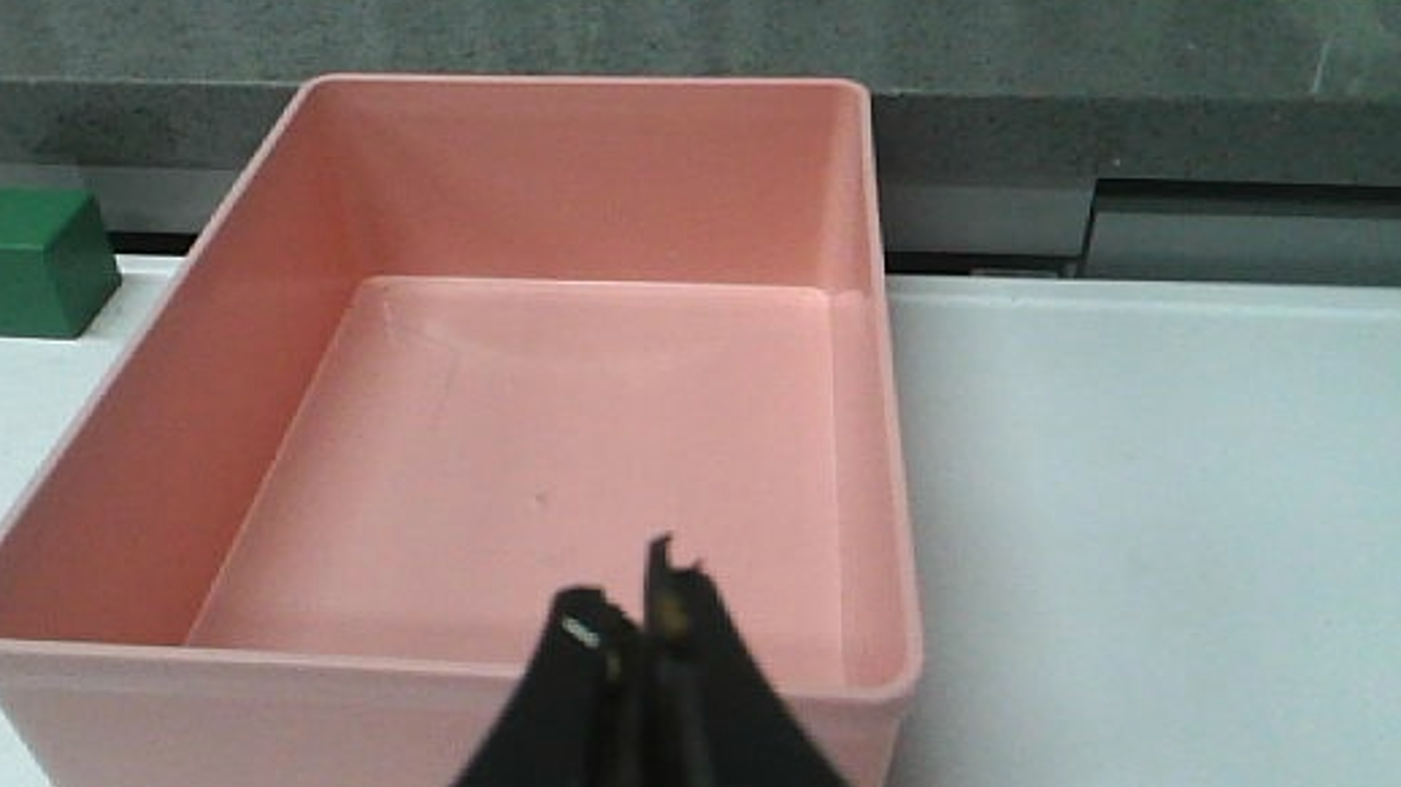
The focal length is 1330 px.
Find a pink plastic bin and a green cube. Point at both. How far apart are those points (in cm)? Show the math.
Pink plastic bin: pixel (499, 331), depth ≈ 58.4 cm
Green cube: pixel (31, 258), depth ≈ 57.6 cm
Offset across the image ≈ 20.2 cm
Depth offset = 58.4 - 57.6 = 0.8 cm
Total distance = √(offset across the image² + depth offset²) = √(20.2² + 0.8²) = 20.2 cm
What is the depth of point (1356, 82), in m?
0.56
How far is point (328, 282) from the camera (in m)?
0.58
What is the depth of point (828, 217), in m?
0.57
